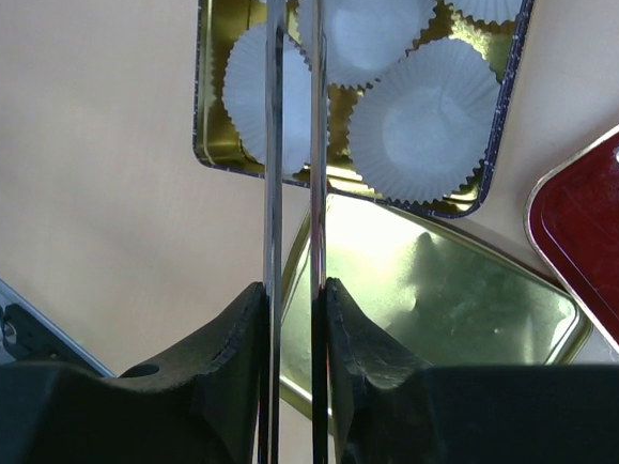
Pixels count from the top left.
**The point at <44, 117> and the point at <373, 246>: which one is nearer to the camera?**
point at <373, 246>

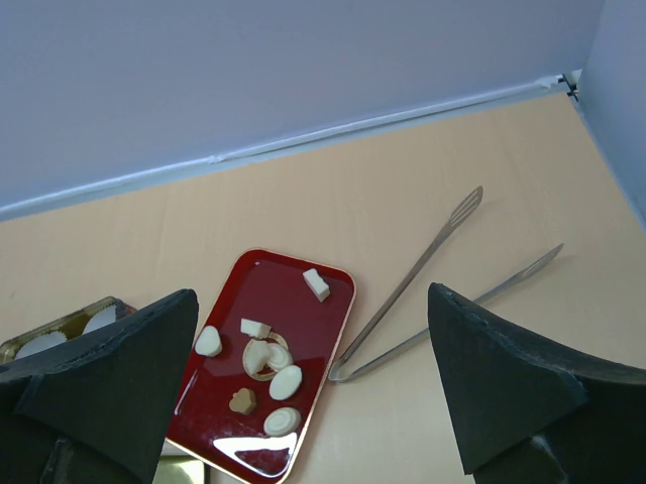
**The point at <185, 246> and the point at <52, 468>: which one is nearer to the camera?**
point at <52, 468>

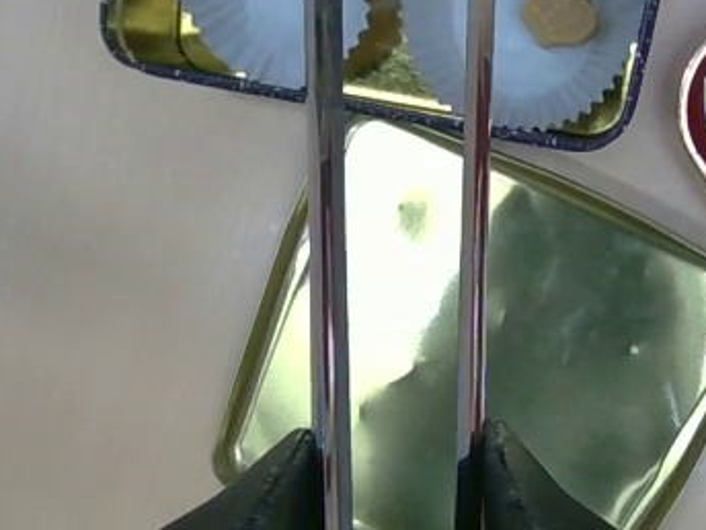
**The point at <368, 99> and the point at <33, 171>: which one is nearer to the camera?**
point at <368, 99>

